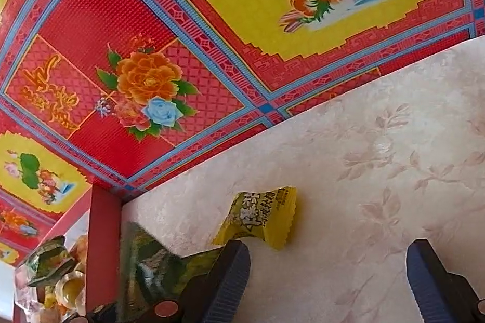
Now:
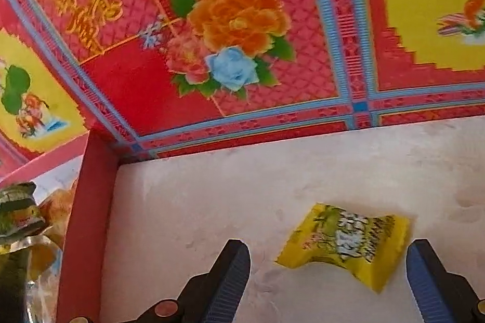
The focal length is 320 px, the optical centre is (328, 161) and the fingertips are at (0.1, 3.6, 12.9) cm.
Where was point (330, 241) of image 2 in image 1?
[236, 217]
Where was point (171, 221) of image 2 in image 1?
[157, 235]
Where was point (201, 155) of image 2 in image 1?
[172, 180]
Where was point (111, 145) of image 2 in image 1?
[111, 191]
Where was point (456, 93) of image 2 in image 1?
[337, 70]
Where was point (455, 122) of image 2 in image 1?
[345, 95]
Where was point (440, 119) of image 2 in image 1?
[336, 96]
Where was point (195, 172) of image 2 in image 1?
[169, 194]
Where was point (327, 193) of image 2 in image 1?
[248, 183]
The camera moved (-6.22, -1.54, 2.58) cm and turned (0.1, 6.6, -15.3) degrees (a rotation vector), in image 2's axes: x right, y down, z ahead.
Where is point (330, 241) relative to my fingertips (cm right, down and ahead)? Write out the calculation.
Same point in image 1: (236, 217)
Lens distortion: small
With the camera's turn undone = (236, 217) rotated by (-0.1, -6.6, 15.3) degrees = (183, 188)
Disparity in x = 183 − 330 = -147 px
Pixels from centre = 183 − 328 = -145 px
Depth = (focal length × move right − pixels from centre × move ahead) ÷ disparity = (320 × (-6.22) − (-145) × 2.58) ÷ (-147) = (-1990.4 − (-374.1)) ÷ (-147) = -1616.3 ÷ (-147) = 11.0 cm
Right of the camera = (x − centre x) × depth ÷ focal length = (330 − 328) × 11.0 ÷ 320 = 0.1 cm
Down from the camera = (y − centre y) × depth ÷ focal length = (241 − 161) × 11.0 ÷ 320 = 2.8 cm
From the fingertips = (right, down, depth) − fingertips = (0.1, 2.8, 11.0) − (0.1, 3.6, 12.9) = (0.0, -0.8, -1.9) cm
Is that point where the fingertips would close? maybe
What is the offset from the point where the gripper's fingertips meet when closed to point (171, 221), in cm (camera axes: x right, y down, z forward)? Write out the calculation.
Same point in image 1: (157, 235)
Lens distortion: too large to triangulate
Estimated depth ≈ 14.3 cm
Right of the camera ≈ -7.8 cm
Down from the camera ≈ 3.0 cm
From the fingertips = (right, down, depth) − fingertips = (-7.8, 3.0, 14.3) − (0.1, 3.6, 12.9) = (-7.9, -0.6, 1.4) cm
Is that point where the fingertips would close? no
